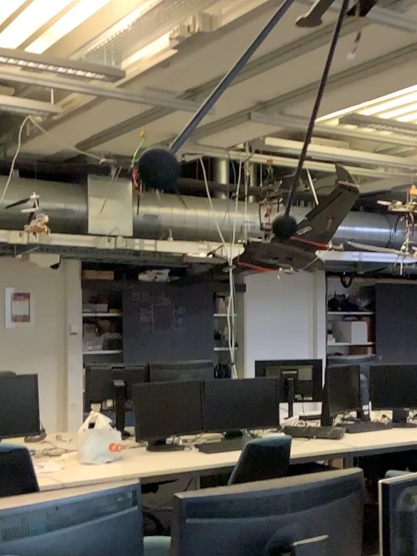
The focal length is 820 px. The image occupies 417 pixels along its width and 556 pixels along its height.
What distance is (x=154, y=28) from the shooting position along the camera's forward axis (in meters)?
4.29

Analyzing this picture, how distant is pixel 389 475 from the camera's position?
2.00 m

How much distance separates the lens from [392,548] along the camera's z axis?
195 centimetres

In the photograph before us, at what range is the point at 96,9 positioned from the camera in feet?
13.8

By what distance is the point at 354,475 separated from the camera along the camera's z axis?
78.0 inches

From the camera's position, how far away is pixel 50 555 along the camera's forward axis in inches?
60.0
